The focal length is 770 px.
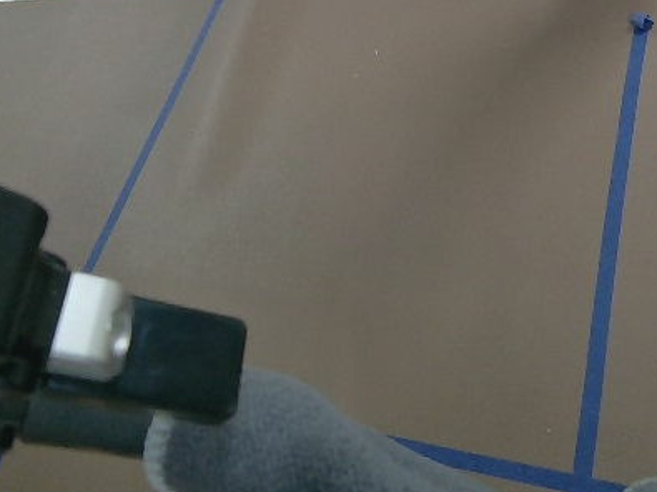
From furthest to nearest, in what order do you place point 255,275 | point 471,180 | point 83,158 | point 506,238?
point 83,158, point 255,275, point 471,180, point 506,238

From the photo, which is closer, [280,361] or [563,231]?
[563,231]

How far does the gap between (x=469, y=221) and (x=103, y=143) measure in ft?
1.190

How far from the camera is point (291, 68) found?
657 millimetres

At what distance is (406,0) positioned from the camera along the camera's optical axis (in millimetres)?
642

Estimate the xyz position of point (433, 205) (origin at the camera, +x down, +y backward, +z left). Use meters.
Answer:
(-0.028, -0.532, -0.073)

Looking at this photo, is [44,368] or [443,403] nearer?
[44,368]

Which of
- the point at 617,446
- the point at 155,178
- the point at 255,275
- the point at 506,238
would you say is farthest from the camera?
the point at 155,178

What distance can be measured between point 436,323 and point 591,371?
0.099 metres

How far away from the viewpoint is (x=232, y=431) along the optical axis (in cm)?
18.1

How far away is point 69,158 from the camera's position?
71.4cm

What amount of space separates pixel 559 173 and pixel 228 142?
0.277m

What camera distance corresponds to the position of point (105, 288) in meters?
0.146

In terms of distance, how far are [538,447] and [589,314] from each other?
84mm

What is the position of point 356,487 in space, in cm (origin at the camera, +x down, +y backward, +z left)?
(5.7, -18.4, -0.7)

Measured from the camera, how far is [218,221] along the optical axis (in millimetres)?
604

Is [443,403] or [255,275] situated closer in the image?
[443,403]

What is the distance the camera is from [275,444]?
18.1cm

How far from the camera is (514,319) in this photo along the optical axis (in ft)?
1.536

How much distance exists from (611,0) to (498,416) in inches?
12.69

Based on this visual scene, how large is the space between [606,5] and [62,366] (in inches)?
20.67

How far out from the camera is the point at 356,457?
0.185 meters

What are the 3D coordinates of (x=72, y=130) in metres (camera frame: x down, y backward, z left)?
(-0.110, -0.732, 0.241)
